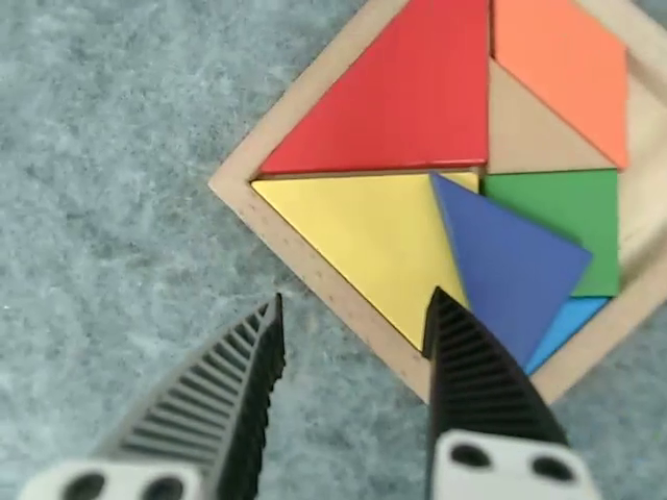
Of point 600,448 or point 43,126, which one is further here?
point 43,126

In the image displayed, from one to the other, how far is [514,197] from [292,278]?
7.3 cm

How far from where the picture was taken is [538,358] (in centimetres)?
13.8

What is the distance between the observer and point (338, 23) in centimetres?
15.2

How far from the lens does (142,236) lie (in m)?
0.162

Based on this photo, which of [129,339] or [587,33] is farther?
[129,339]

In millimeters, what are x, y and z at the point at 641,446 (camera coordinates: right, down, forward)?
(93, 59, 141)

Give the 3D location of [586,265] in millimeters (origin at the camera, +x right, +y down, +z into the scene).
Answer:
(71, 4, 132)

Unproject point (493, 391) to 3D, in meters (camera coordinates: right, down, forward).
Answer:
(0.031, 0.027, 0.090)

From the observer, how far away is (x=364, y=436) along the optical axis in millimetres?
153

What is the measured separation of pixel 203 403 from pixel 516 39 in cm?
12.8

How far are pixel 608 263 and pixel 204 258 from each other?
12.4 centimetres

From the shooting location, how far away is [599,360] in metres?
0.143

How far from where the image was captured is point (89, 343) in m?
0.166

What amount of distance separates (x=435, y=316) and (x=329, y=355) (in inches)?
1.96

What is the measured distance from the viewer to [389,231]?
14.4 centimetres

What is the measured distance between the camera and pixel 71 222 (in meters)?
0.166

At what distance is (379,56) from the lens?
0.143 m

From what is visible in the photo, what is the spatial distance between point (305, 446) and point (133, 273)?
0.083m

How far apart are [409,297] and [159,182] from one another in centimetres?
9.2
